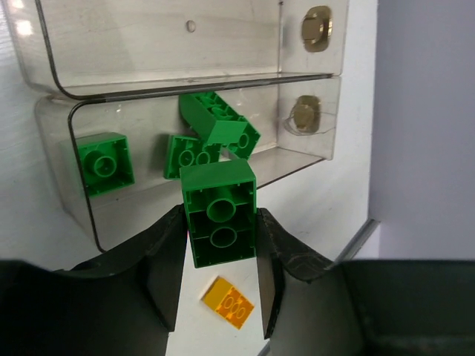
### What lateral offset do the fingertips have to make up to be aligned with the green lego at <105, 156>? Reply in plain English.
To line the gripper up with the green lego at <105, 156>, it needs to move 2.7 inches to the left.

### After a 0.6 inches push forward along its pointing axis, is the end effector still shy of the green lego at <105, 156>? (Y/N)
Y

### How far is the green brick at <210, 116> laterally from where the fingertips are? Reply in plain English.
Centering the tool tip on the green brick at <210, 116> calls for a sideways translation of 0.4 inches to the left.

